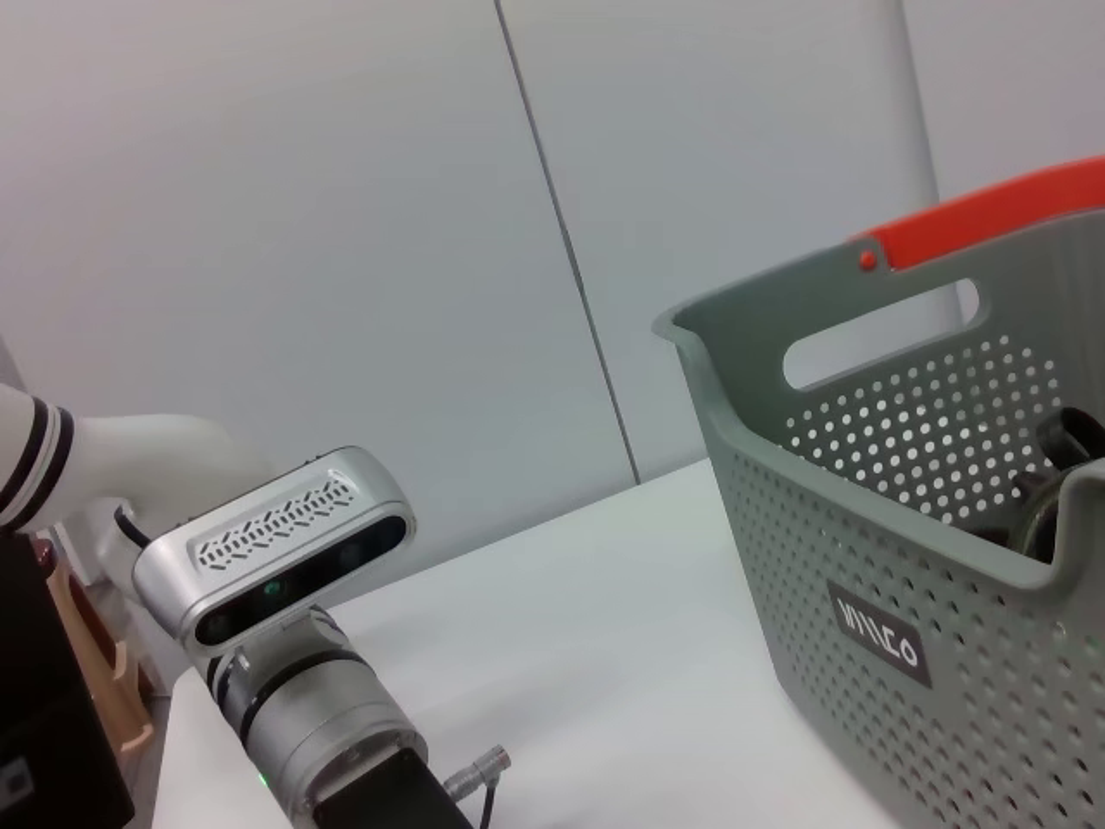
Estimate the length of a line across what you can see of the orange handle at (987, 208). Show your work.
Actual size ≈ 2.4 cm
Edges: (982, 190), (996, 236)
Size in pixels = √((996 - 982)² + (236 - 190)²) = 48 px
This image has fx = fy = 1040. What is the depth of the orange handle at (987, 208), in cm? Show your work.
Depth = focal length · actual size / size in pixels = 1040 · 2.4 / 48 = 52.0 cm
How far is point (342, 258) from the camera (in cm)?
77.5
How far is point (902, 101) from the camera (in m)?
0.851
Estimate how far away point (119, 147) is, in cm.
72.3
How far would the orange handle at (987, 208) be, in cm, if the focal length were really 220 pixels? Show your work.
Depth = focal length · actual size / size in pixels = 220 · 2.4 / 48 = 11.0 cm
